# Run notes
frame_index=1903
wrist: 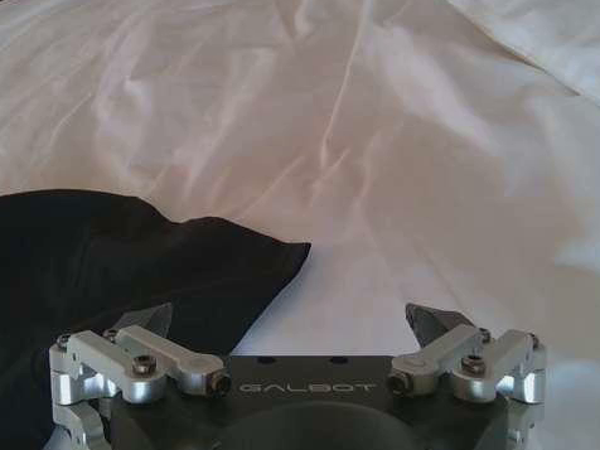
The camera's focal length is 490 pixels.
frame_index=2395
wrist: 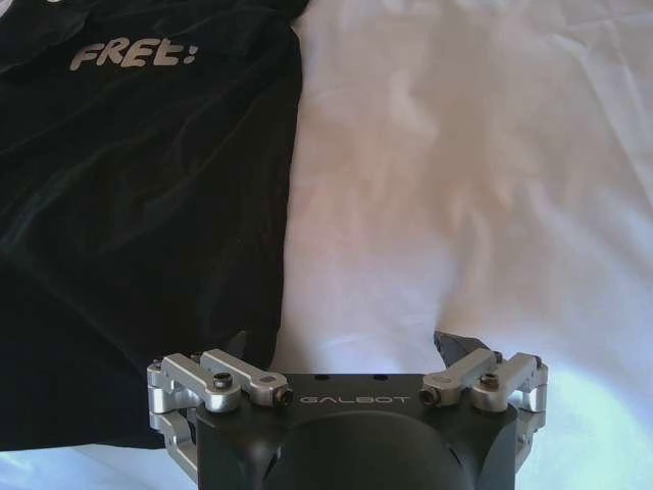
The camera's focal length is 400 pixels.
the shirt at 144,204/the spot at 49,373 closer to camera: The spot at 49,373
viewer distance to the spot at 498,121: 269 millimetres
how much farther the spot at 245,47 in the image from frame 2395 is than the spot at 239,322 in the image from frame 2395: 135 millimetres
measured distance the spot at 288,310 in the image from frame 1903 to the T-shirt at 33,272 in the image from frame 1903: 220 millimetres
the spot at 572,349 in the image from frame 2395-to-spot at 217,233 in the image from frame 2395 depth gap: 78 millimetres
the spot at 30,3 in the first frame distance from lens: 1127 millimetres
